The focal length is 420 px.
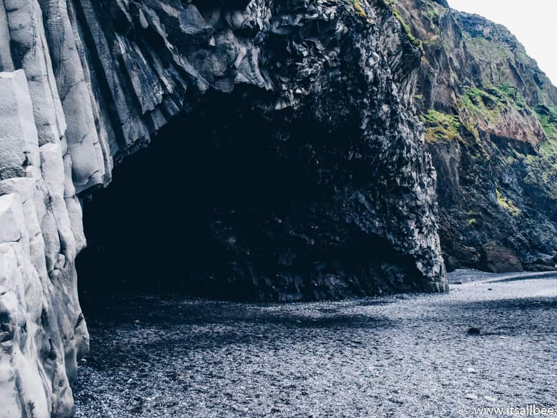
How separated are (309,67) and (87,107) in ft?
44.6

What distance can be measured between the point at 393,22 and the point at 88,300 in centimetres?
2902

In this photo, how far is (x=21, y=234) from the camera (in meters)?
7.08

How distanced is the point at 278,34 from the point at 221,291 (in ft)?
51.5

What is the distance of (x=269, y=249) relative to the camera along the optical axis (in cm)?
2698

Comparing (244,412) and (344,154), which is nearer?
(244,412)

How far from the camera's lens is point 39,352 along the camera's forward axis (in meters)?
7.12

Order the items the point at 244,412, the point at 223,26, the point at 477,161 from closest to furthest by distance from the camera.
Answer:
1. the point at 244,412
2. the point at 223,26
3. the point at 477,161

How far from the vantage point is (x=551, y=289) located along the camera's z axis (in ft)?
97.6

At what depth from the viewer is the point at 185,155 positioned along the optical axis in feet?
78.0

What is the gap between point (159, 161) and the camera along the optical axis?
24.1 meters

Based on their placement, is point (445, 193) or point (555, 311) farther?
point (445, 193)

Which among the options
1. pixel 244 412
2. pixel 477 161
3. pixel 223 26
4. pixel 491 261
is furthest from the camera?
pixel 477 161

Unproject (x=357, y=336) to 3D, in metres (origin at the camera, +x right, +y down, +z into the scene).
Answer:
(2.93, 4.74, 15.65)

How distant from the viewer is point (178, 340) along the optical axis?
14.4m

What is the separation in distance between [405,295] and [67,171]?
24136mm

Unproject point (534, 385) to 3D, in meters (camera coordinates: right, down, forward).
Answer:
(5.96, 4.11, 9.90)

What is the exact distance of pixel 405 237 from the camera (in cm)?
2967

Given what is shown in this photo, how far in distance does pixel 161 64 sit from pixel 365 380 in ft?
44.5

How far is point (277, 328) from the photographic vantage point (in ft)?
55.9

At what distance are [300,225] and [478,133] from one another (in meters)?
64.8

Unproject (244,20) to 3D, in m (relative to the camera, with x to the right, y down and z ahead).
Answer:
(-1.54, -8.58, 19.02)

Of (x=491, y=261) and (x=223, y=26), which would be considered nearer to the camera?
(x=223, y=26)
